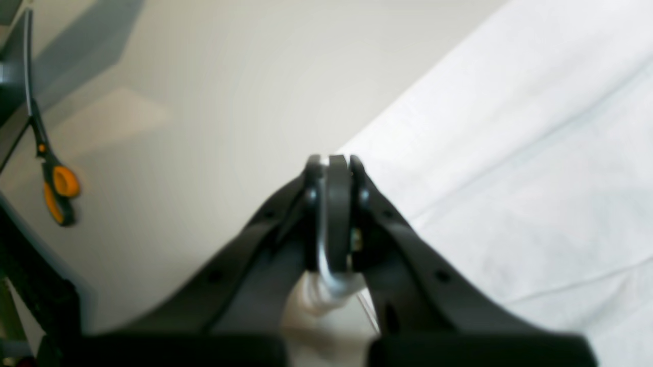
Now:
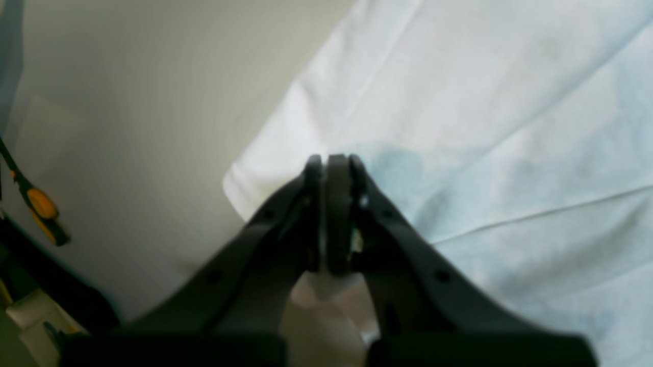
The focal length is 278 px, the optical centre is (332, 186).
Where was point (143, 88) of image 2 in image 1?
[240, 103]
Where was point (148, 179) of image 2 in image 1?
[203, 173]
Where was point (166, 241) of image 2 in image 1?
[191, 234]
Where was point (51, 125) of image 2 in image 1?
[123, 114]
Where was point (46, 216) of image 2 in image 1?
[66, 194]
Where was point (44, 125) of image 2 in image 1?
[114, 114]
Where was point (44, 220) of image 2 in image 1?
[59, 197]
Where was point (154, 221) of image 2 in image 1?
[188, 213]
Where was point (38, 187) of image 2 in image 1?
[67, 166]
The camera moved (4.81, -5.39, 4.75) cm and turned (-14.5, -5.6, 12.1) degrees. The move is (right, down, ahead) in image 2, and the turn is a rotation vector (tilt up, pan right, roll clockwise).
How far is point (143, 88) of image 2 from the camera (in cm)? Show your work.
Same point in image 1: (240, 103)
Lens distortion: small
Without the rotation = (240, 103) rotated by (14.5, 5.6, -12.1) degrees = (237, 44)
Disparity in x = 237 − 143 = 94 px
Pixels from centre = 237 − 332 = -95 px
Depth = (focal length × move right − pixels from centre × move ahead) / disparity = (278 × 4.81 − (-95) × 4.75) / 94 = (1337.18 − (-451.25)) / 94 = 1788.43 / 94 = 19.0 cm
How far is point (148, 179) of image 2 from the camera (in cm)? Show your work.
Same point in image 1: (203, 173)
Lens distortion: small
Without the rotation = (203, 173) rotated by (14.5, 5.6, -12.1) degrees = (224, 128)
Disparity in x = 224 − 148 = 76 px
Pixels from centre = 224 − 332 = -108 px
Depth = (focal length × move right − pixels from centre × move ahead) / disparity = (278 × 4.81 − (-108) × 4.75) / 76 = (1337.18 − (-513)) / 76 = 1850.18 / 76 = 24.3 cm
